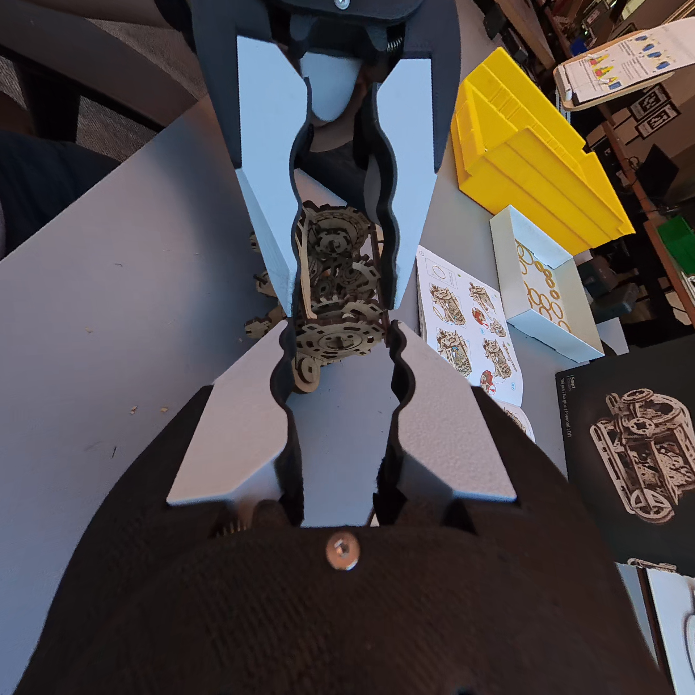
The model at (338,263) lies at a distance from the gear plate at (335,340) of about 0.05 metres.
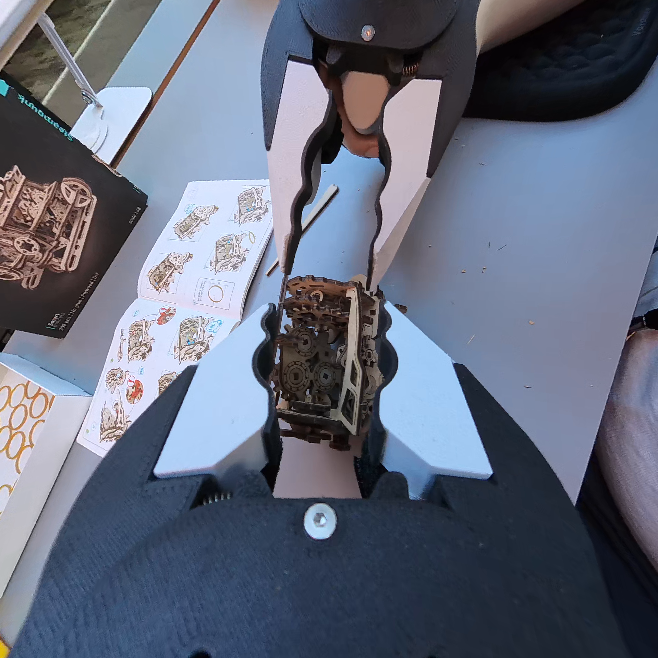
The grey worktop at (498,249) lies at a distance from the wooden model at (322,360) of about 0.15 metres.
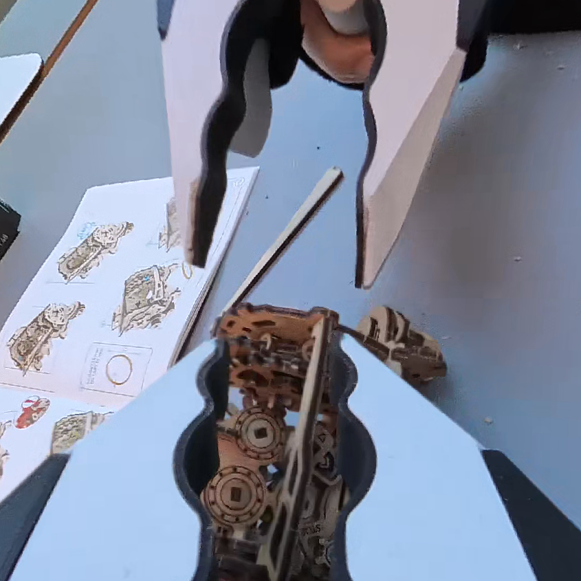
The surface at (168,364) lies at a distance from the wooden model at (270,453) of about 0.13 metres.
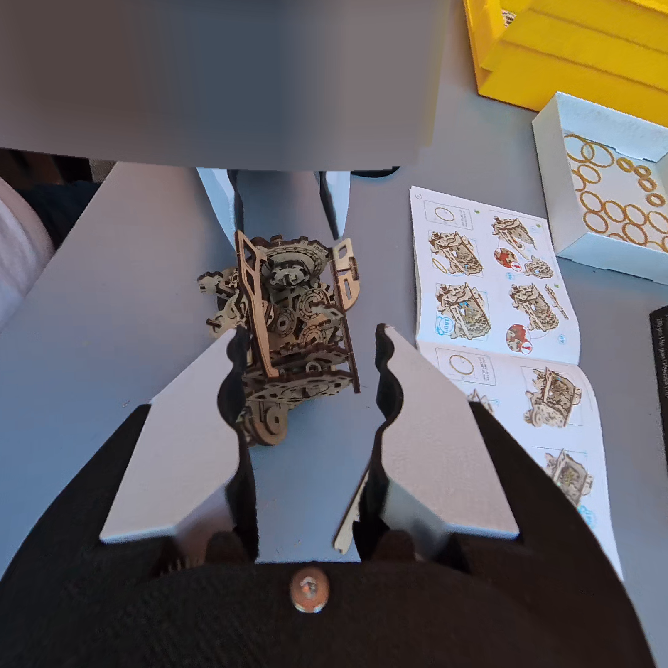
The surface at (39,531) lies at a distance from the model at (292,325) of about 0.12 metres.
